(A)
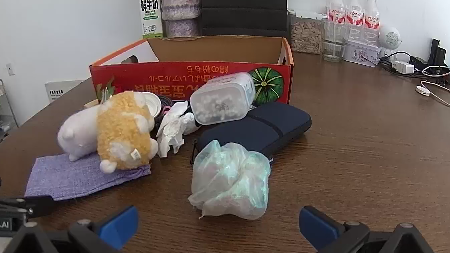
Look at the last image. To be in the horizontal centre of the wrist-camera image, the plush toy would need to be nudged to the right.
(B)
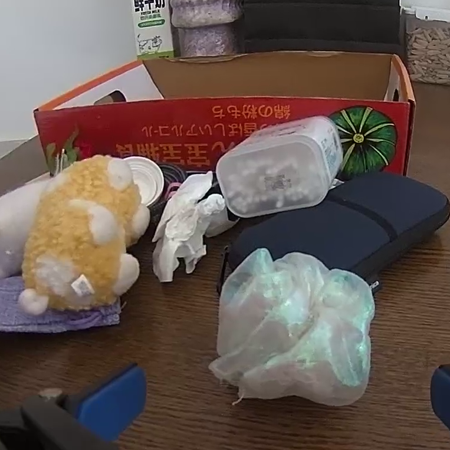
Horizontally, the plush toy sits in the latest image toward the left.
